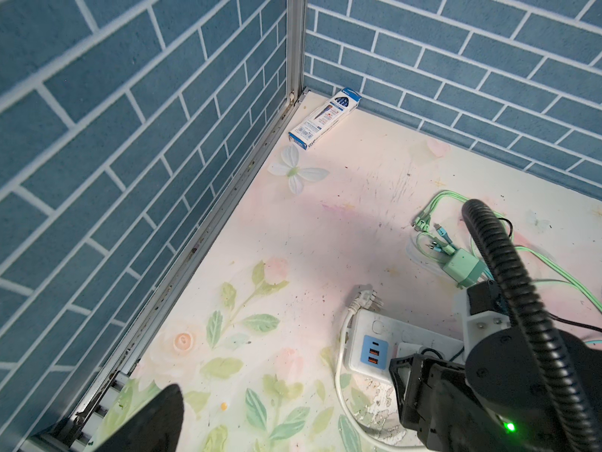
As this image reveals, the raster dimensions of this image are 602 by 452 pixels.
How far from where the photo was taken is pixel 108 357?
37.0 cm

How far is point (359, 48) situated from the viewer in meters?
0.548

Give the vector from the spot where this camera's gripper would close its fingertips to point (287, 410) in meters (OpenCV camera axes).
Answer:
(-0.018, 0.166, 0.224)

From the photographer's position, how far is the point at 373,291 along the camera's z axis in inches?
14.46

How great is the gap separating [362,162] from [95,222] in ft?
1.444

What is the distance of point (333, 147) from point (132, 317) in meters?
0.459

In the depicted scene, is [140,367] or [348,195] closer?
[140,367]

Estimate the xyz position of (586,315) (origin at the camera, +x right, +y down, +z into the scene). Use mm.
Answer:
(473, 137, 398)

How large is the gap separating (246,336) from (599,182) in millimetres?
762

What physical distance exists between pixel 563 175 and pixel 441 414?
0.720 m

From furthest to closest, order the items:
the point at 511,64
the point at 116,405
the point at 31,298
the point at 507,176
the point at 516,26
the point at 507,176 → the point at 511,64 → the point at 516,26 → the point at 116,405 → the point at 31,298

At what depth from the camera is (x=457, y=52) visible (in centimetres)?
48.0

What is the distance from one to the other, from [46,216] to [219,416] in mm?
275

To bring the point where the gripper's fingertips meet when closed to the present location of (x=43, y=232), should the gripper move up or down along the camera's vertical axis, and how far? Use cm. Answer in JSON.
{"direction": "up", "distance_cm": 5.3}

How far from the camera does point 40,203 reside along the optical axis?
22.4cm

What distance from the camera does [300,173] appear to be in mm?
499

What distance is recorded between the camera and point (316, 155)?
1.718 feet

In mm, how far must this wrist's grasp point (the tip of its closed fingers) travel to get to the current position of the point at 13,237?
273

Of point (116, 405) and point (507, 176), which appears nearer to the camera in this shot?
point (116, 405)

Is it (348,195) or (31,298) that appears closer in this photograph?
(31,298)

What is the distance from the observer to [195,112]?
0.367m

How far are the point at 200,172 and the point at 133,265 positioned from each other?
0.545 feet

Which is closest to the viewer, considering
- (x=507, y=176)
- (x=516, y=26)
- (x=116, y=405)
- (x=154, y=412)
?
(x=154, y=412)

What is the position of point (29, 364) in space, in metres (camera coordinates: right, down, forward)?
(-0.283, 0.134, 0.257)

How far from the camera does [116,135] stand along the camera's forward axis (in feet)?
0.882

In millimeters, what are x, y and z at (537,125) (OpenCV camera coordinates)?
(465, -182, 506)

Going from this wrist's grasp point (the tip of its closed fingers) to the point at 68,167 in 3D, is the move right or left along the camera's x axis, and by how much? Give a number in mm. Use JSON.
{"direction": "left", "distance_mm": 210}
